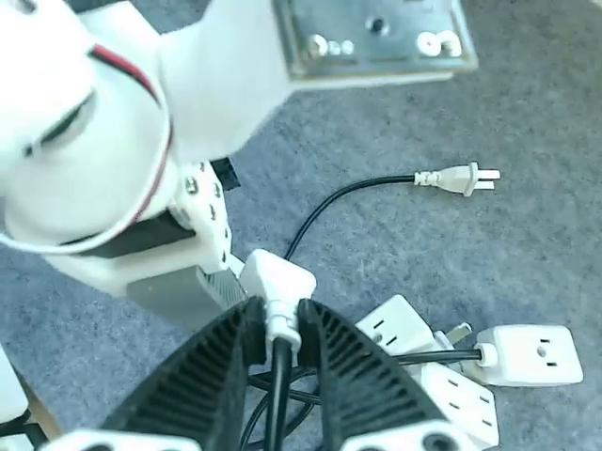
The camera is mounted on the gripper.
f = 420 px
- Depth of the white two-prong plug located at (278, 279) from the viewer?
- It's roughly 130 mm from the lens.
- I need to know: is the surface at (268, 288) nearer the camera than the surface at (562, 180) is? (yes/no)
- yes
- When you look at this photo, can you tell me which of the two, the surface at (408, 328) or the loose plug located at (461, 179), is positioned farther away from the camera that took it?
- the loose plug located at (461, 179)
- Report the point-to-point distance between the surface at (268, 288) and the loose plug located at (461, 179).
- Estimated: 198 mm.
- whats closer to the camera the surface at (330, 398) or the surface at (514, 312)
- The surface at (330, 398), it seems.
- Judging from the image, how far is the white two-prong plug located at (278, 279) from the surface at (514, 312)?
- About 190 mm apart.
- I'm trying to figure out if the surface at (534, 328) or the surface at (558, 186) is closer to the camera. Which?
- Should be the surface at (534, 328).
